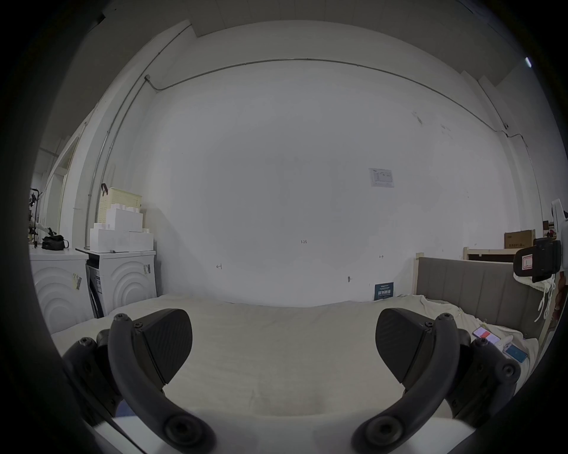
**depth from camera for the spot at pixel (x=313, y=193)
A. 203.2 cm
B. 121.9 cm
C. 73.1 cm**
B

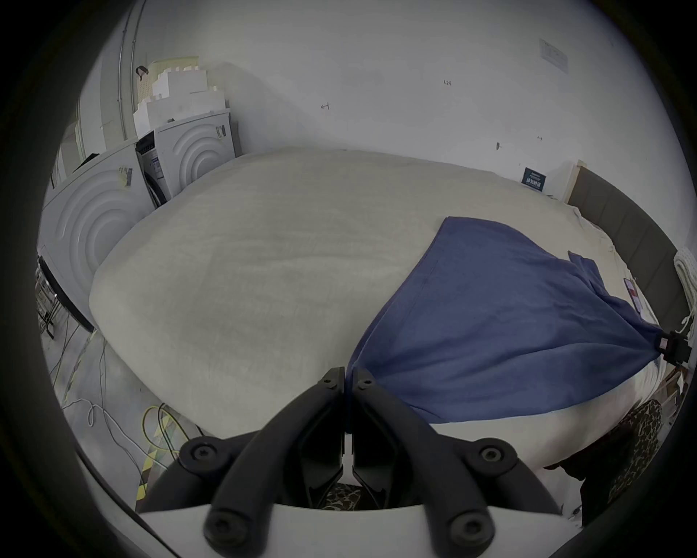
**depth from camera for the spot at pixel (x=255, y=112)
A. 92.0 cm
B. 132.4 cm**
A

